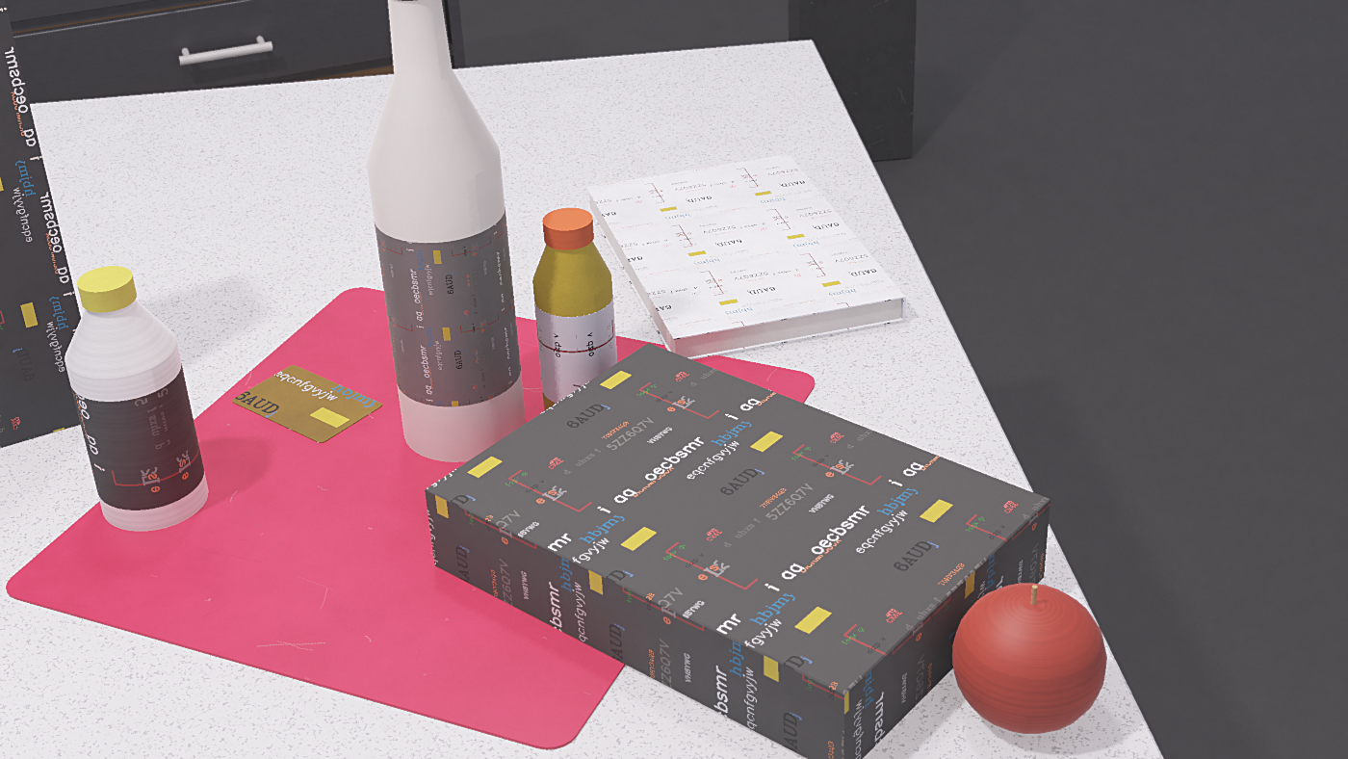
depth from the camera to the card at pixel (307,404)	118.7 centimeters
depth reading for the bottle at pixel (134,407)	103.5 centimeters
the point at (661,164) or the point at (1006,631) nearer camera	The point at (1006,631)
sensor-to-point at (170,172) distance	149.5 centimeters
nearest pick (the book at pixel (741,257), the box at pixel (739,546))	The box
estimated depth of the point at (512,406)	112.8 centimeters
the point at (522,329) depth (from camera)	125.8 centimeters
